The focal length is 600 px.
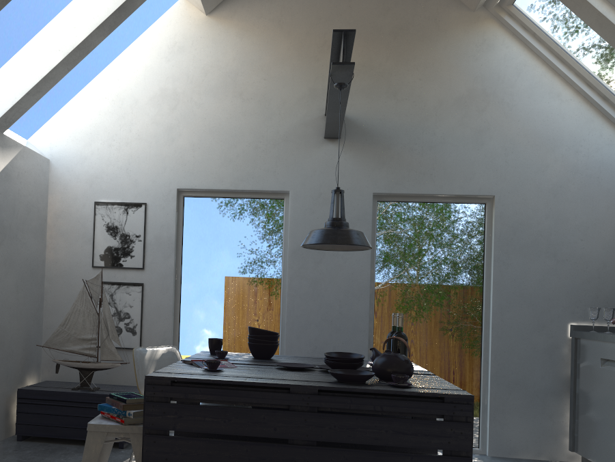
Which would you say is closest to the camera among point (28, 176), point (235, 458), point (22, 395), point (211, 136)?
point (235, 458)

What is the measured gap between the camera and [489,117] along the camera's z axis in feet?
17.2

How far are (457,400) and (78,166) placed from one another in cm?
391

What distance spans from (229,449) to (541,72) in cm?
415

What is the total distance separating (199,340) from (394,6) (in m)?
3.29

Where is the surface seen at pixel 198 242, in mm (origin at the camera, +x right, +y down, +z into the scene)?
(-959, 97, 5208)

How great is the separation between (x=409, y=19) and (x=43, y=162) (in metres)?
3.37

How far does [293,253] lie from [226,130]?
3.96 feet

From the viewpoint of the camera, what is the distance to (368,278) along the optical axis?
16.7ft

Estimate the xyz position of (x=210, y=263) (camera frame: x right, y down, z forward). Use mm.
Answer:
(-850, 282, 5185)

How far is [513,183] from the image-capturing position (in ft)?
17.0

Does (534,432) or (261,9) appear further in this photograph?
(261,9)

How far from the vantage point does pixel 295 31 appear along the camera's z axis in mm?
5338

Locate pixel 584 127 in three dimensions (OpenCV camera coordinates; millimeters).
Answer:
(2222, -813, 5232)

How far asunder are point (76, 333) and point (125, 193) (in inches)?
52.0

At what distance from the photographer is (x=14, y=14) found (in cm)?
1186

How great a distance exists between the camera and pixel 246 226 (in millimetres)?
5223

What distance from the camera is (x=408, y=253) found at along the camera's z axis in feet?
17.0

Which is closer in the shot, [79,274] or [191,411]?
[191,411]

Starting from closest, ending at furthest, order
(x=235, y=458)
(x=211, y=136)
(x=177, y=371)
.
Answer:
1. (x=235, y=458)
2. (x=177, y=371)
3. (x=211, y=136)

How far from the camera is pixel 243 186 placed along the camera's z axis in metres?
5.17

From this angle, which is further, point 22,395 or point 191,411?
point 22,395

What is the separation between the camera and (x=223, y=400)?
2707 mm
